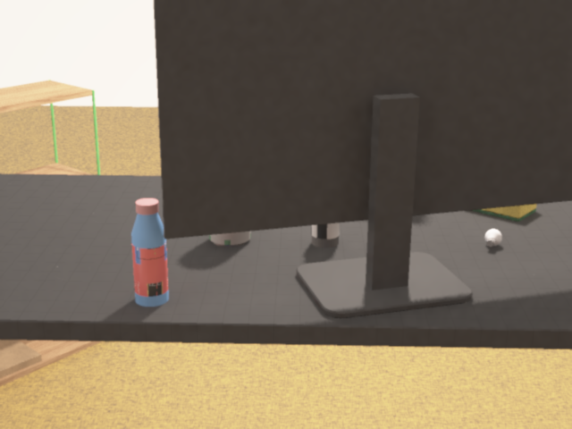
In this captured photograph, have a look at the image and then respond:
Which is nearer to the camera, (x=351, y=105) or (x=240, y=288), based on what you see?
(x=351, y=105)

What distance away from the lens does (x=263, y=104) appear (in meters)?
1.087

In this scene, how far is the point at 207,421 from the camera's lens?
2300 millimetres

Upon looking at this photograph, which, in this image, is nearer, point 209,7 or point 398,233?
point 209,7

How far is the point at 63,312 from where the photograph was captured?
45.05 inches

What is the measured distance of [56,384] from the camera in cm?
246.9

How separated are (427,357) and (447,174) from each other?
153.4 centimetres

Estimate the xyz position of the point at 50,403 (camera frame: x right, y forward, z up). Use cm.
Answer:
(-65.5, 237.7, -52.5)

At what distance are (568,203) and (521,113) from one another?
1.462 ft

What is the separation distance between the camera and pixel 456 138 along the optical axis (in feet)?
3.871

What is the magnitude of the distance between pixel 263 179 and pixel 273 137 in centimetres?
5.7

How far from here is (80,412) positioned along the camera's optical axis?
233.6cm

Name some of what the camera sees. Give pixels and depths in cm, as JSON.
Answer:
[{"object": "bulb", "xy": [493, 238], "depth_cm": 136.0}]

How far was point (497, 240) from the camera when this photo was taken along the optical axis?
136.3 centimetres

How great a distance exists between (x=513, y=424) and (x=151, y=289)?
146.4 centimetres

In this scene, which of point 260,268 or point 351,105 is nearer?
point 351,105

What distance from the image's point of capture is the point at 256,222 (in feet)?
3.738

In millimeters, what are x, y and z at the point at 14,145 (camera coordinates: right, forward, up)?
(-1552, 4892, 396)
